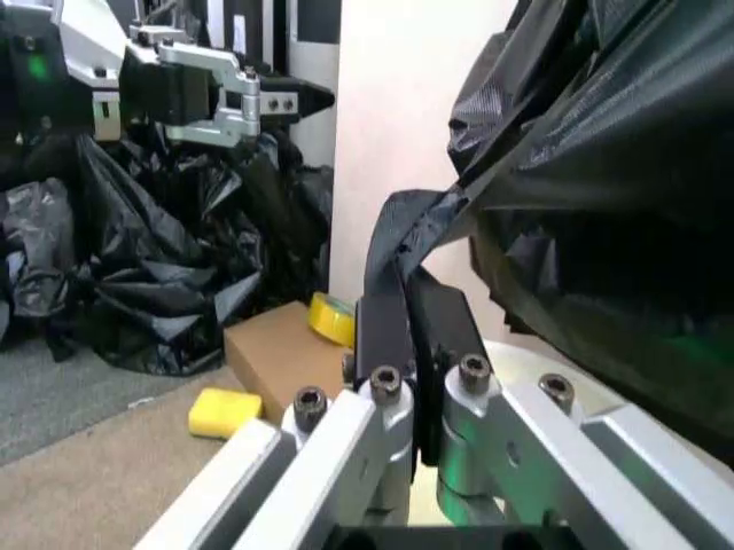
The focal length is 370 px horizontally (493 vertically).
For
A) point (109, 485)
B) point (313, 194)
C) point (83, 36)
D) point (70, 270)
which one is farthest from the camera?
point (313, 194)

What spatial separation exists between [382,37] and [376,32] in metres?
0.018

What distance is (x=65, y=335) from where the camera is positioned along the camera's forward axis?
28.42 inches

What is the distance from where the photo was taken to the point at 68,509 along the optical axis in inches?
19.63

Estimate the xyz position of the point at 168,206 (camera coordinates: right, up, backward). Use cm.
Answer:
(-41.0, 11.2, -77.7)

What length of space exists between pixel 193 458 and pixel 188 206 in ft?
1.277

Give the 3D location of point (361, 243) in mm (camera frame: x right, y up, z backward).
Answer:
(-4, 56, -805)

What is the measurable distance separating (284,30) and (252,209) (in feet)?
1.868

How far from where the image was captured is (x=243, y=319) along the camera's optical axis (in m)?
0.795

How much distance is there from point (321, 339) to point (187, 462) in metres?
0.290

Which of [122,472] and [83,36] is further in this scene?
[122,472]

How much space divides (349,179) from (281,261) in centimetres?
21.5

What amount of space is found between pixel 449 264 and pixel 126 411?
59.3 cm

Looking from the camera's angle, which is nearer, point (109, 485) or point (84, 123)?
point (84, 123)

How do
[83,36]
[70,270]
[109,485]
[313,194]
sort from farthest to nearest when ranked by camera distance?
[313,194], [70,270], [109,485], [83,36]

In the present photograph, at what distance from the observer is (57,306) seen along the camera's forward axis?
696 millimetres

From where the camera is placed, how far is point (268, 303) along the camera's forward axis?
32.84 inches

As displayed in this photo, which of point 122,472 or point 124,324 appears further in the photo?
point 124,324

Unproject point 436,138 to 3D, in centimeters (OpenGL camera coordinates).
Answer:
(12.4, 17.8, -63.2)

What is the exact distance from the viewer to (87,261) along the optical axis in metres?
0.755

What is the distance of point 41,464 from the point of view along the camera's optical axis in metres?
0.548

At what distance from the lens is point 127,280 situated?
758mm

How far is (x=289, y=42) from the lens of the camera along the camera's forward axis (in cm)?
116.3
